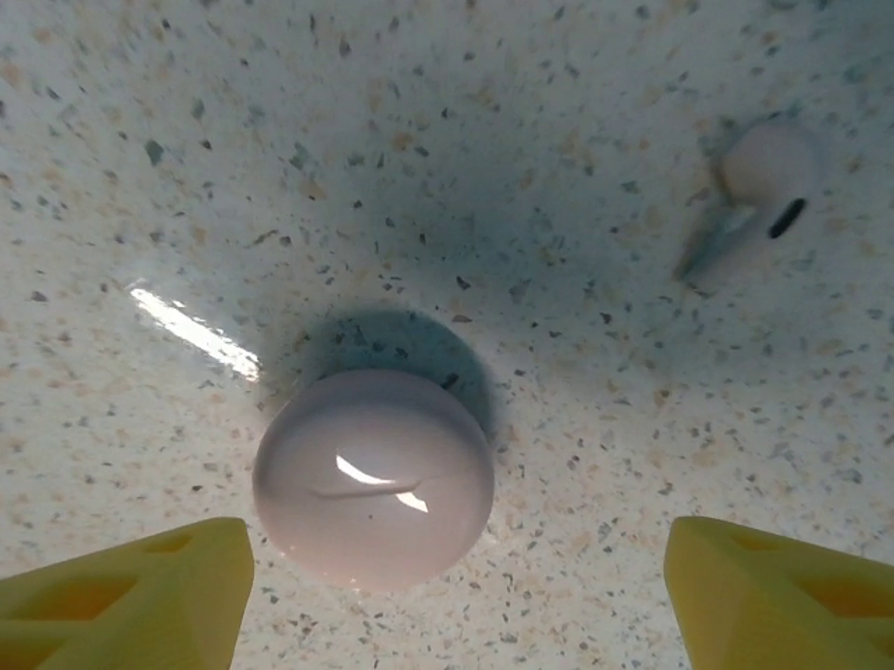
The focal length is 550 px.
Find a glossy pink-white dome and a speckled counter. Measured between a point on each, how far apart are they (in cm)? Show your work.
Glossy pink-white dome: at (375, 496), depth ≈ 10.5 cm
Speckled counter: at (419, 140), depth ≈ 10.2 cm
Offset in the image plane ≈ 6.8 cm
Depth offset = 10.5 - 10.2 = 0.3 cm
Total distance = sqrt(offset in the image plane^2 + depth offset^2) = sqrt(6.8^2 + 0.3^2) = 6.8 cm
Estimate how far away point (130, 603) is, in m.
0.06
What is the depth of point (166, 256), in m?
0.11
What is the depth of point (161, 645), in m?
0.07
